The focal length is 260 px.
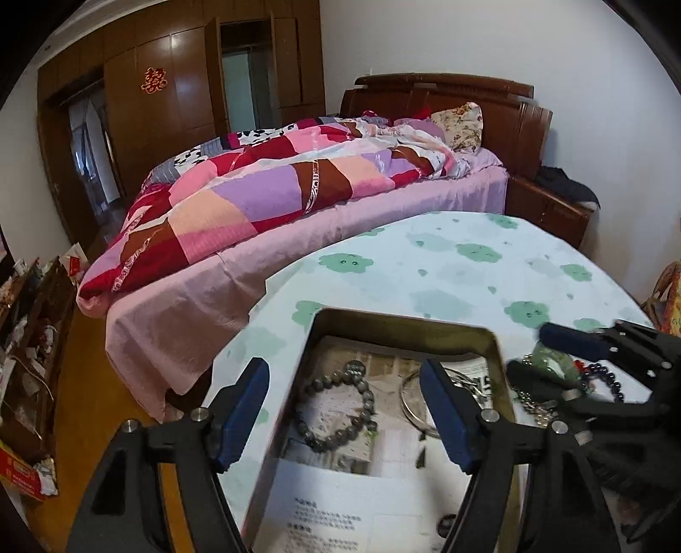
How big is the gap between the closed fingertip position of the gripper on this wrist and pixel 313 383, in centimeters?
7.5

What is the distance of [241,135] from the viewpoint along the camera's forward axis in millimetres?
1576

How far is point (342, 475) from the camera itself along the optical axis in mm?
142

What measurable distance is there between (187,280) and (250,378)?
1.965ft

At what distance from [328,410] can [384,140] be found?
1283 millimetres

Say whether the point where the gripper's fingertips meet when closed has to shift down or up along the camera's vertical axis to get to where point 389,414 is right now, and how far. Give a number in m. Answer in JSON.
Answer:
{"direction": "down", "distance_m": 0.056}

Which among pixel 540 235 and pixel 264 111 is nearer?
pixel 540 235

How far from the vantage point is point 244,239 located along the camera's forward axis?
66.3 cm

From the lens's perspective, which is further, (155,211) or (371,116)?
(371,116)

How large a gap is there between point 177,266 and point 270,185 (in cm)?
34.9

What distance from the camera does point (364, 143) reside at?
1034mm

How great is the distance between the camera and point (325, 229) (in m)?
0.745

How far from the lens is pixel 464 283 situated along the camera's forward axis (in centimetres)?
28.9

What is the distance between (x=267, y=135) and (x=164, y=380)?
5.658 ft

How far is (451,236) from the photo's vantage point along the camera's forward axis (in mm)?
359

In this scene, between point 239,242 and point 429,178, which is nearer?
point 239,242

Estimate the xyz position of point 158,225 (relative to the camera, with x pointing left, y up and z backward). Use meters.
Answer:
(0.547, 0.201, -0.613)

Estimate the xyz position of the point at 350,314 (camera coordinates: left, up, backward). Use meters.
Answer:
(-0.005, -0.016, -0.204)

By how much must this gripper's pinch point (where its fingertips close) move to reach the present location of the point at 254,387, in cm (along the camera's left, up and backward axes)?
(3.5, -0.3, 3.5)

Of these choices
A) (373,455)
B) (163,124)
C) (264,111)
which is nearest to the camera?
(373,455)

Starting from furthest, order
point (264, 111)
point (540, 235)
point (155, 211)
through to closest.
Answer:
point (264, 111) > point (155, 211) > point (540, 235)

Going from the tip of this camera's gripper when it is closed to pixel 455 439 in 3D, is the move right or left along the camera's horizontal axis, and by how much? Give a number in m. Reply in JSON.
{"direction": "right", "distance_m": 0.037}

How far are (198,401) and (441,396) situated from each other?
3.209ft

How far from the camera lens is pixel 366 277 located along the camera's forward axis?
298 mm

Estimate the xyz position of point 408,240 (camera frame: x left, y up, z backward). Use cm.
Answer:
(-9.1, 7.5, -35.6)

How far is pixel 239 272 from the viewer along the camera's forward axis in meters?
0.639

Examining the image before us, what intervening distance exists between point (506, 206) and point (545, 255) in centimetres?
120.1
